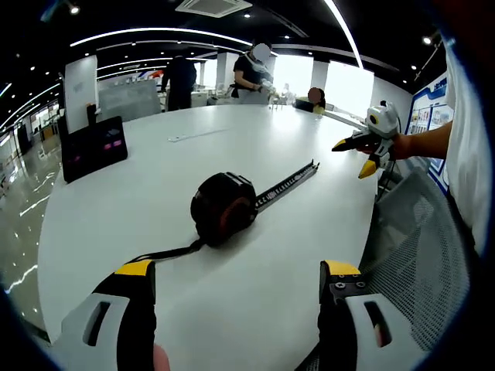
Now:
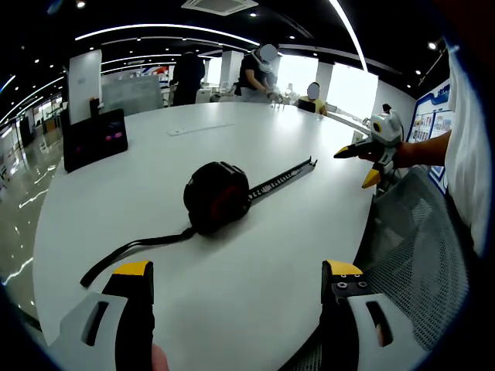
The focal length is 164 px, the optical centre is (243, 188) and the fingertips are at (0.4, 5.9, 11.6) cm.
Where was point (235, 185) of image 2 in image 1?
[243, 196]
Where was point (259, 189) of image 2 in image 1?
[264, 196]
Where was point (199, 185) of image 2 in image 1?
[207, 198]
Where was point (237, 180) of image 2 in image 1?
[244, 191]
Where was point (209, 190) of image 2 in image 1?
[218, 202]
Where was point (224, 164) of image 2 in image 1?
[231, 174]
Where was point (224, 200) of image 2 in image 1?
[232, 212]
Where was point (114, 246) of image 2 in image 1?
[122, 261]
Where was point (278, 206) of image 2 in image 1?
[283, 212]
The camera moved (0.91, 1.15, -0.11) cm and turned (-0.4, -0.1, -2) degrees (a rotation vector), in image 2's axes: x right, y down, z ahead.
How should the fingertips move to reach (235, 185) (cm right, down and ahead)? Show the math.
Match in image 1: (243, 196)
Lens distortion: small
Without the rotation = (243, 196) rotated by (0.4, 0.1, 2) degrees = (243, 195)
Disparity in y = 195 − 185 = 10 px
Pixels from centre = 195 − 188 = 7 px
Depth = (focal length × move down − pixels from centre × move ahead) / disparity = (164 × 1.15 − 7 × (-0.11)) / 10 = (188.6 − (-0.77)) / 10 = 189.37 / 10 = 18.9 cm
Right of the camera = (x − centre x) × depth / focal length = (235 − 243) × 18.9 / 164 = -0.9 cm
Down from the camera = (y − centre y) × depth / focal length = (185 − 188) × 18.9 / 164 = -0.3 cm
Offset = (right, down, depth) − fingertips = (-0.9, -0.3, 18.9) − (0.4, 5.9, 11.6) = (-1.3, -6.2, 7.3) cm
If I closed now, would that point be between the fingertips? no
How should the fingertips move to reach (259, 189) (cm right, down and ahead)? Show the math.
Match in image 1: (264, 196)
Lens distortion: small
Without the rotation = (264, 196) rotated by (0.4, 0.1, 2) degrees = (264, 196)
Disparity in y = 196 − 189 = 7 px, too small to triangulate
Depth ≈ 29.1 cm
Right of the camera = (x − centre x) × depth / focal length = (259 − 243) × 29.1 / 164 = 2.8 cm
Down from the camera = (y − centre y) × depth / focal length = (189 − 188) × 29.1 / 164 = 0.2 cm
Offset = (right, down, depth) − fingertips = (2.8, 0.2, 29.1) − (0.4, 5.9, 11.6) = (2.4, -5.7, 17.5) cm
If I closed now, would that point be between the fingertips? no
